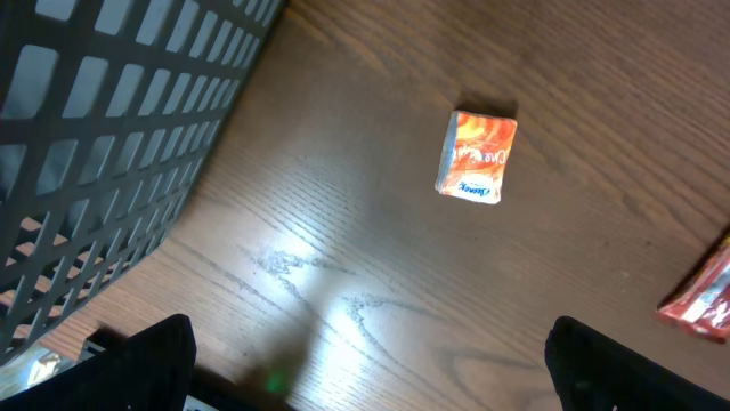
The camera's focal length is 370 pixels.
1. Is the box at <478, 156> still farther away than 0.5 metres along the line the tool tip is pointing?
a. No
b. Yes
a
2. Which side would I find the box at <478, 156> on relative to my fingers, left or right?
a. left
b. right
b
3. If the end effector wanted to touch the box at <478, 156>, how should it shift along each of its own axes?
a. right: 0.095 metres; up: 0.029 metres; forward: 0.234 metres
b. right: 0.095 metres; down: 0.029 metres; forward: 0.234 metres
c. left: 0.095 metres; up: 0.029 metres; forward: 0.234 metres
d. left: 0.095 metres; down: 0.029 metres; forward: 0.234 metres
b
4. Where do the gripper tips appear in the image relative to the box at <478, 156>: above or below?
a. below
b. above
a
